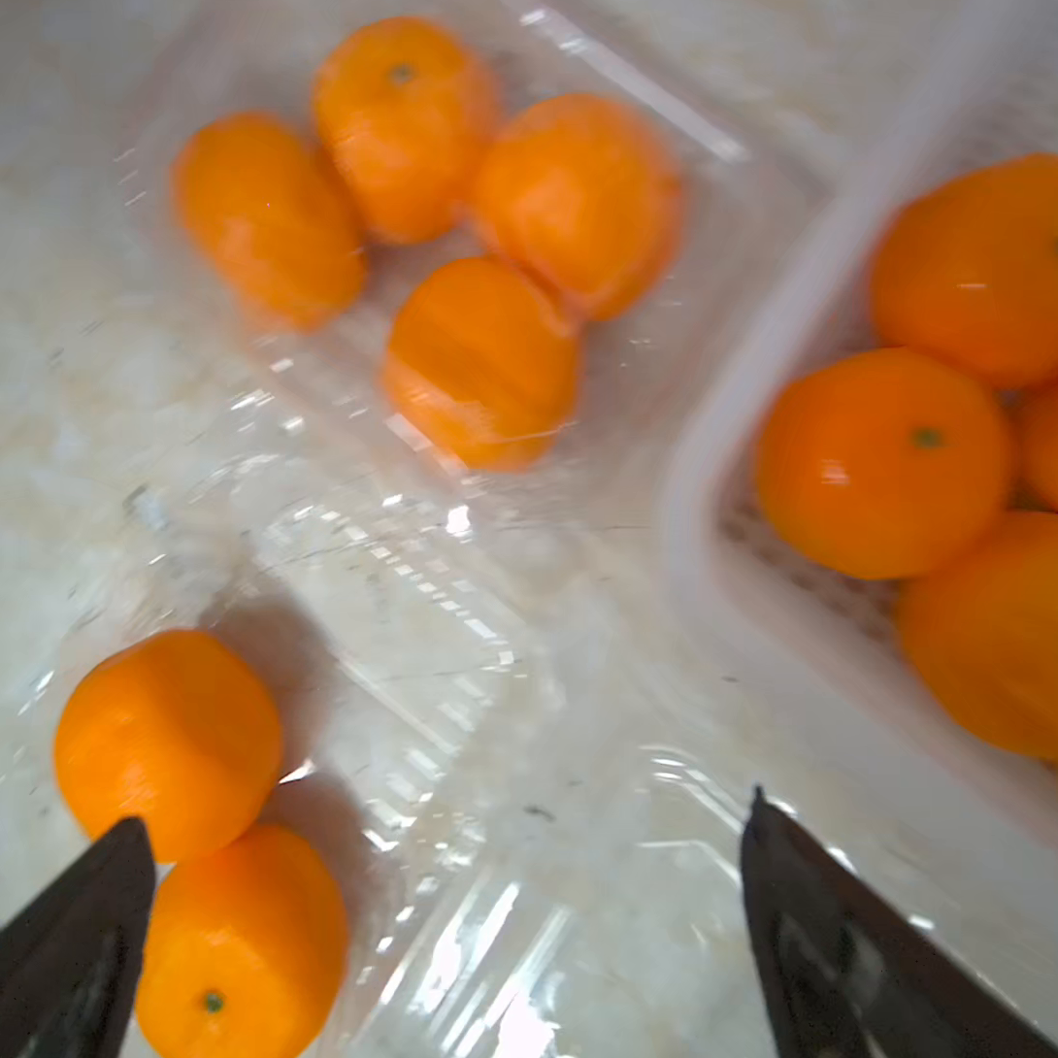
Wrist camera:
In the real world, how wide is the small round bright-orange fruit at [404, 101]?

6.6 centimetres.

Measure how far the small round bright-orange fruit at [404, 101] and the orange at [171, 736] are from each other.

22.3 centimetres.

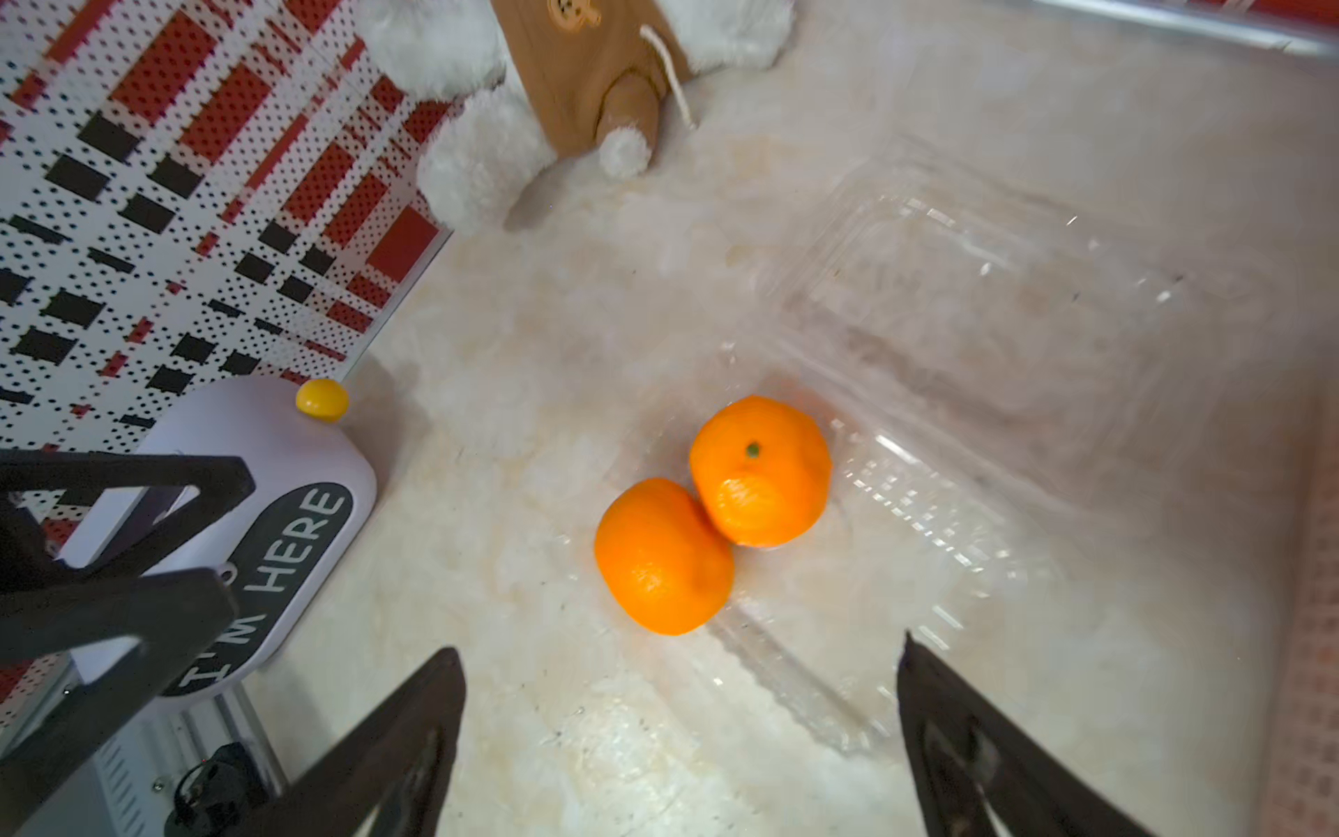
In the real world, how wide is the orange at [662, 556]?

6.1 centimetres.

